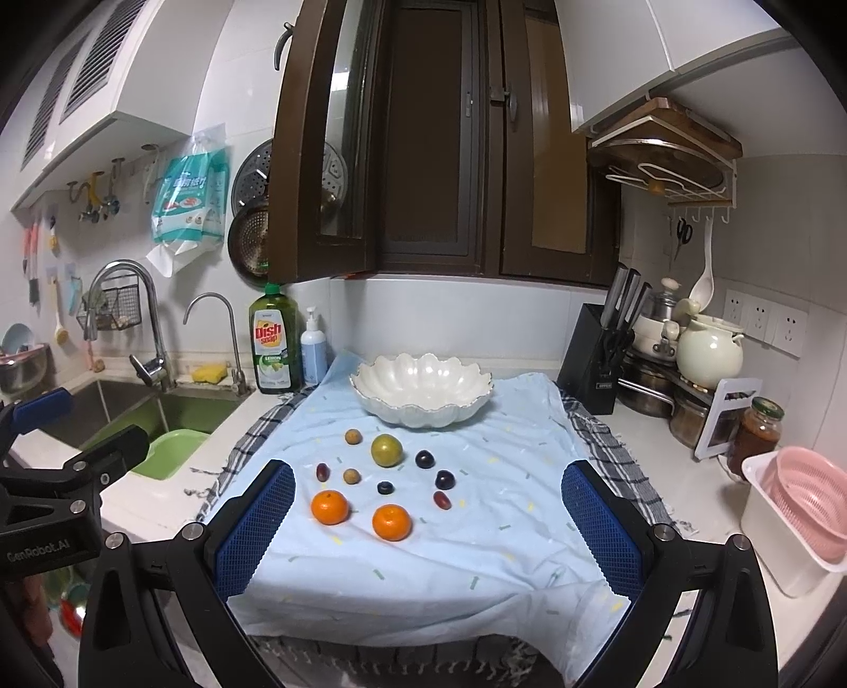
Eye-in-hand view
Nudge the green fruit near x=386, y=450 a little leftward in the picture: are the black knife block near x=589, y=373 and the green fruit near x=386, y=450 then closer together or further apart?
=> further apart
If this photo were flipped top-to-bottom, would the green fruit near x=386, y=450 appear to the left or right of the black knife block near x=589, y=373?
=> left
